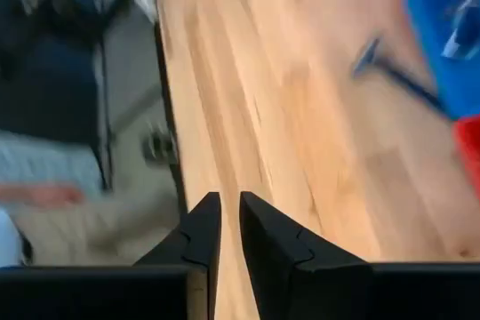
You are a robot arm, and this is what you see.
To point right at the blue tray located at (464, 76), I need to shift 190 mm right and 38 mm up.
The along-axis distance from the fingertips to the blue tray located at (464, 76) works out to 139 mm.
